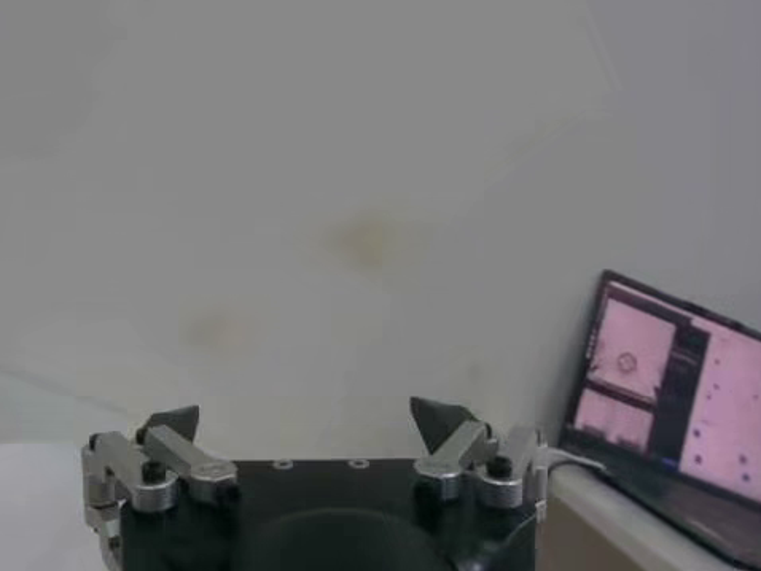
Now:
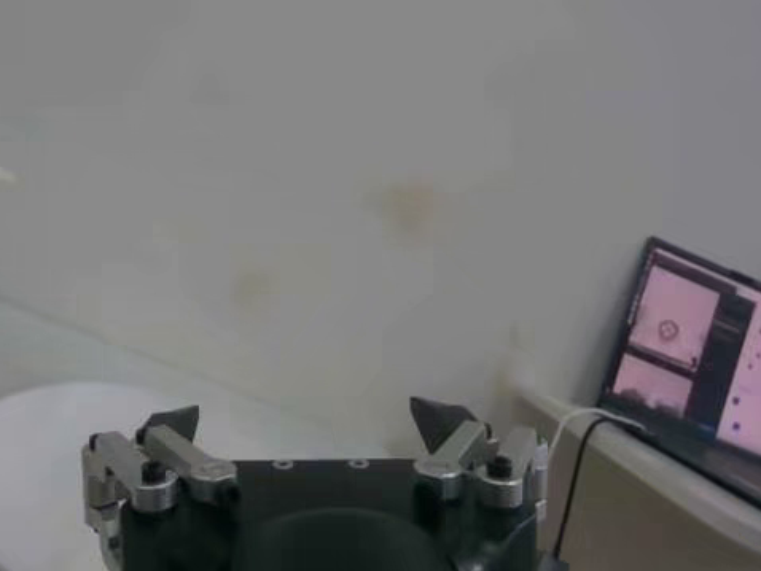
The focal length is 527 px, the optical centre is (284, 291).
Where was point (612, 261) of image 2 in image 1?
[568, 295]
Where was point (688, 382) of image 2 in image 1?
[648, 415]
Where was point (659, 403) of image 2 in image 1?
[621, 438]
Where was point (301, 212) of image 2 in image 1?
[254, 252]
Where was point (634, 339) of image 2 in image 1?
[593, 373]
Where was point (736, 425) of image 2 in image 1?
[698, 458]
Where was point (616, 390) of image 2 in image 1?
[578, 426]
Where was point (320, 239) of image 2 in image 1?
[274, 279]
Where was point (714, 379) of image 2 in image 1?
[673, 411]
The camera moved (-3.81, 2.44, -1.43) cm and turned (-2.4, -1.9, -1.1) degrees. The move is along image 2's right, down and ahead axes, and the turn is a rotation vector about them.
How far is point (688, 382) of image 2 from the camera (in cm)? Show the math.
In image 1: (648, 415)
Lens distortion: small
With the camera's turn undone = (648, 415) rotated by (2.4, 1.9, 1.1) degrees = (669, 402)
Disparity in y = 402 - 382 = 20 px
Pixels from centre = 402 - 291 = 111 px
Depth = (focal length × move down - pixels from centre × move ahead) / disparity = (527 × 2.44 - 111 × (-1.43)) / 20 = (1285.88 - (-158.73)) / 20 = 1444.61 / 20 = 72.2 cm
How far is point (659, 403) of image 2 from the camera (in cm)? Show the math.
In image 1: (621, 438)
Lens distortion: small
With the camera's turn undone = (621, 438) rotated by (2.4, 1.9, 1.1) degrees = (639, 424)
Disparity in y = 424 - 403 = 21 px
Pixels from centre = 424 - 291 = 133 px
Depth = (focal length × move down - pixels from centre × move ahead) / disparity = (527 × 2.44 - 133 × (-1.43)) / 21 = (1285.88 - (-190.19)) / 21 = 1476.07 / 21 = 70.3 cm
